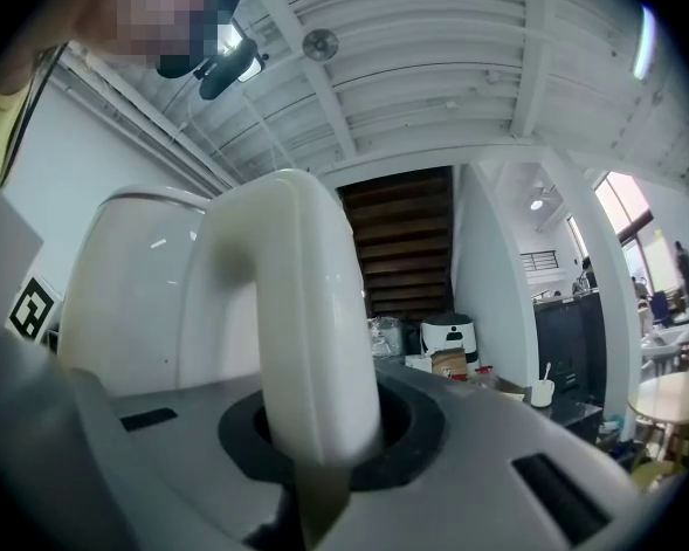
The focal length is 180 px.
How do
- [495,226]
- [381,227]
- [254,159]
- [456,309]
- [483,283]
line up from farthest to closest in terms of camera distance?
[456,309] > [381,227] > [254,159] > [483,283] > [495,226]

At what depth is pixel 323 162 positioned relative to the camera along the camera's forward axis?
5.769ft

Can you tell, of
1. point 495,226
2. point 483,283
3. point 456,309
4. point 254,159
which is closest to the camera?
point 495,226

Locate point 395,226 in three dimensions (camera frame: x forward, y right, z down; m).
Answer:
(2.174, 0.658, -0.626)

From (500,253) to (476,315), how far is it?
83.3cm

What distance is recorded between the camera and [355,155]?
1489mm

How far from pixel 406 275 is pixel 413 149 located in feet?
5.720

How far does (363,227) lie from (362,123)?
1.242m

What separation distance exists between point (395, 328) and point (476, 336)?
3.019 ft

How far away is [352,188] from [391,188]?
0.456 meters

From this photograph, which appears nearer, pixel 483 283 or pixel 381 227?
pixel 483 283

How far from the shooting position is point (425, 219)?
2.057m

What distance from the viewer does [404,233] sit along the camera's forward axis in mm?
2137

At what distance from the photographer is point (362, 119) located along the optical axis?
4.272ft

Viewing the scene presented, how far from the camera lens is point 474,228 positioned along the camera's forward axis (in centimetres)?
157.5

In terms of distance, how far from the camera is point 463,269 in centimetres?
205.4

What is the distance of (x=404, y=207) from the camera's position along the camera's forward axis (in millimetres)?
1960

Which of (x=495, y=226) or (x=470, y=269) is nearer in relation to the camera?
(x=495, y=226)

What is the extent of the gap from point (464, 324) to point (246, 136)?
9.691 ft

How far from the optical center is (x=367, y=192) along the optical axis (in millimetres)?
1919

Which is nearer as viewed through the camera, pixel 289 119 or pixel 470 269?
pixel 289 119

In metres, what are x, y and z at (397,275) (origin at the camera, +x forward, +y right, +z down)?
(2.678, 0.813, -0.001)

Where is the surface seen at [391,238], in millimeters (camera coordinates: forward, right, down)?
(2277, 619, -494)
